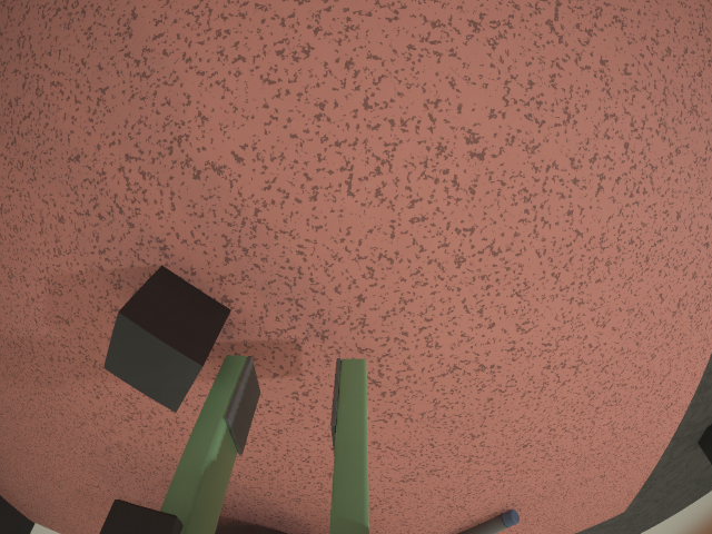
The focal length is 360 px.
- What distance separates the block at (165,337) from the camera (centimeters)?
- About 11 centimeters.
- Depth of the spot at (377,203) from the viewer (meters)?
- About 0.12 meters.
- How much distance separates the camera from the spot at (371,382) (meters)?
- About 0.15 meters.
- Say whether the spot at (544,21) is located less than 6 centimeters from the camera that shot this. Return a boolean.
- False
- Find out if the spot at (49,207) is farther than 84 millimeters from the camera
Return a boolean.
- True
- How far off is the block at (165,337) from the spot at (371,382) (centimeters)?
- About 9 centimeters.
